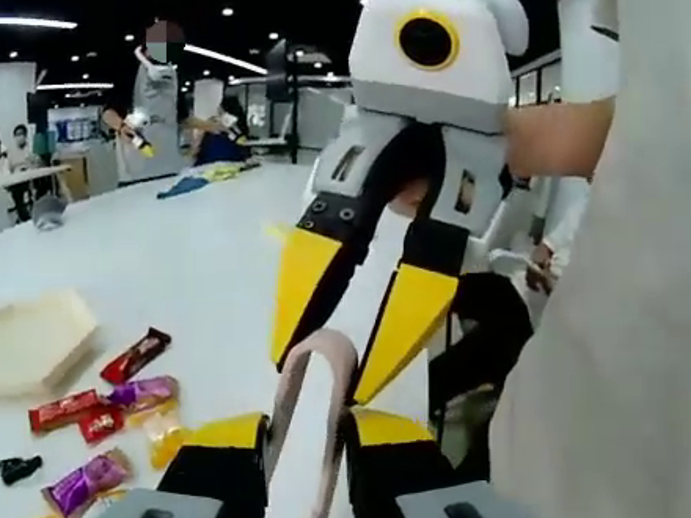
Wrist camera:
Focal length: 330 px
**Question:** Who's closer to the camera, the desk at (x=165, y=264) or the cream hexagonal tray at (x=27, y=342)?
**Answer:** The cream hexagonal tray

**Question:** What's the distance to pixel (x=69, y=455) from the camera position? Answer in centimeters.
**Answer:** ~17.1 cm

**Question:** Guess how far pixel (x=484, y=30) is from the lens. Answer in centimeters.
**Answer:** ~10.8 cm

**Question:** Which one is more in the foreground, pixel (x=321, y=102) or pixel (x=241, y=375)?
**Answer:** Pixel (x=241, y=375)

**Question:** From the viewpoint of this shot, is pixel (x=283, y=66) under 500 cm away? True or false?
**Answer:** True

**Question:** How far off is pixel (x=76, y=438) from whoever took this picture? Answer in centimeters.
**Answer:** ~19.0 cm

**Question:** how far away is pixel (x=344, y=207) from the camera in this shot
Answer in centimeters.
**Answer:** ~12.7 cm

